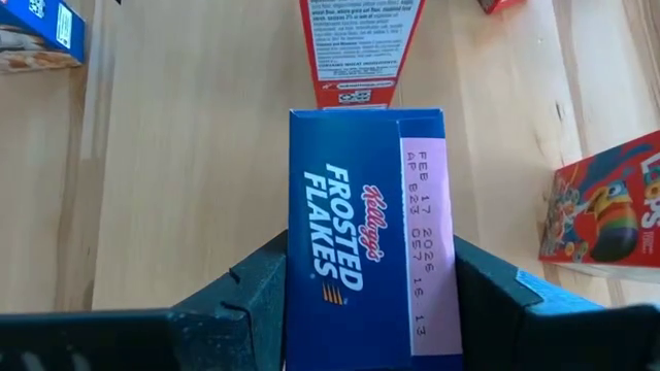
The camera sees the spot at <298, 264> at a depth of 0.082 m.
The camera is separated from the red box located at <359, 46> by 0.136 m.
The distance between the camera and the spot at <542, 160> comes out to 0.261 m.
The blue cereal box located at <367, 237> is at a depth of 0.083 m.
From the blue cereal box located at <367, 237> to the red box located at <359, 46> it is 0.088 m.
The depth of the spot at <406, 181> is 0.086 m.
When the spot at <339, 123> and the spot at <194, 184> are compared by distance to the camera, the closer is the spot at <339, 123>.
The z-distance from the camera to the spot at <256, 99> is 0.226 m.
